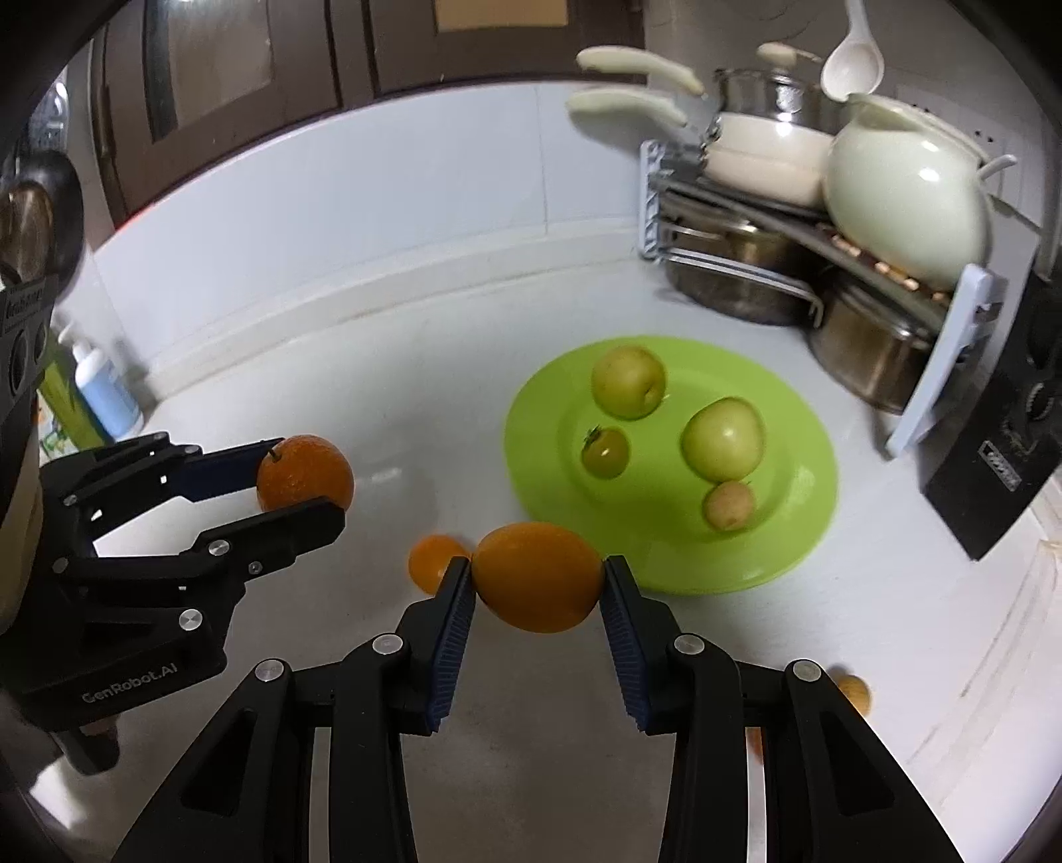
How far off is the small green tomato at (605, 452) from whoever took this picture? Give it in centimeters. 22.6 centimeters
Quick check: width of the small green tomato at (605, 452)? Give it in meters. 0.027 meters
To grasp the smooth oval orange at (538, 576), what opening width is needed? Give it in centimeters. 3.5 centimeters
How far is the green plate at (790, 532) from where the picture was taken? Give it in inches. 7.5 inches
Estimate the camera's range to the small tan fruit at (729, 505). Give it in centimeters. 19.4 centimeters
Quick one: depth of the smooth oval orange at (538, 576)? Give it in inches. 4.0 inches
